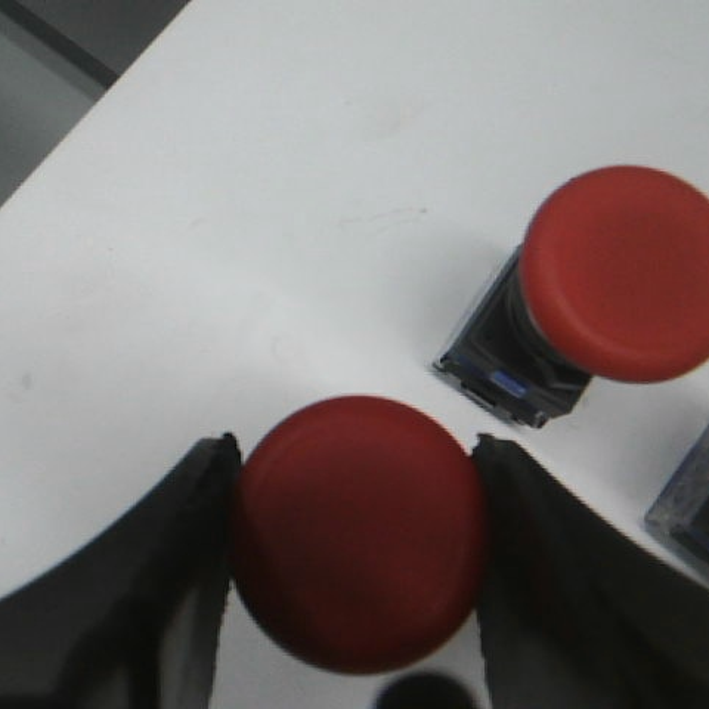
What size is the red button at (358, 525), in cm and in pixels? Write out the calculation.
Real size ~ 3.9 cm
Edges: (358, 396), (358, 672)
Size in pixels = 672 - 396 = 276 px
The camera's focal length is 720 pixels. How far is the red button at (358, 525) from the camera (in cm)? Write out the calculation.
Distance from the camera = focal length * real size / size in pixels = 720 * 3.9 / 276 = 10.2 cm
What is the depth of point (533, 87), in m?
0.21
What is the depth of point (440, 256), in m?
0.20
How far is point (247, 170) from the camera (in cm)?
20.0
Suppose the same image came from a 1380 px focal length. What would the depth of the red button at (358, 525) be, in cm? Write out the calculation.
Distance from the camera = focal length * real size / size in pixels = 1380 * 3.9 / 276 = 19.5 cm
